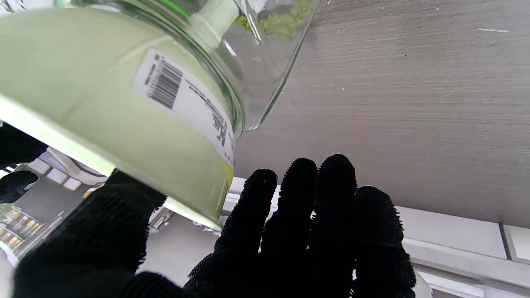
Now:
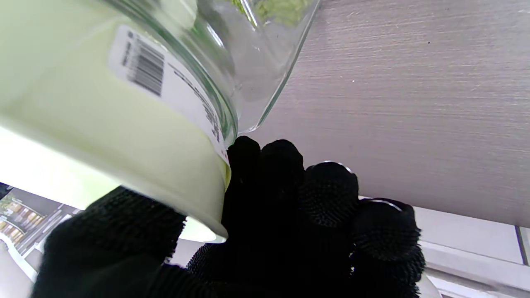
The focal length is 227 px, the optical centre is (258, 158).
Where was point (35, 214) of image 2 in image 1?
[35, 222]
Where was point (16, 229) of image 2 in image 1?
[15, 237]
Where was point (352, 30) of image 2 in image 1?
[339, 45]
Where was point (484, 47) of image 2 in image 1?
[452, 59]
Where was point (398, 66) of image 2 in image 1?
[381, 76]
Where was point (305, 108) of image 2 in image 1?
[300, 114]
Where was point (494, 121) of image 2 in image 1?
[467, 124]
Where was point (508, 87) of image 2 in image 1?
[476, 93]
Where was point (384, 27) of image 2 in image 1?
[367, 42]
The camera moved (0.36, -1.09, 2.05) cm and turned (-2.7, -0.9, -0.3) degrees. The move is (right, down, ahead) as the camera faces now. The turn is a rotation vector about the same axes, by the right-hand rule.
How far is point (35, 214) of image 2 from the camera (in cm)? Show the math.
Same point in image 1: (35, 222)
Lens distortion: small
Corrected for the turn = (35, 222) rotated by (2.7, 0.9, 0.3) degrees = (44, 209)
Shift in x = 44 - 35 = 9 px, too small to triangulate
Estimated depth ≈ 58.3 cm
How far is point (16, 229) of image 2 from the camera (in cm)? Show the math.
Same point in image 1: (15, 237)
Lens distortion: too large to triangulate
Estimated depth ≈ 56.0 cm
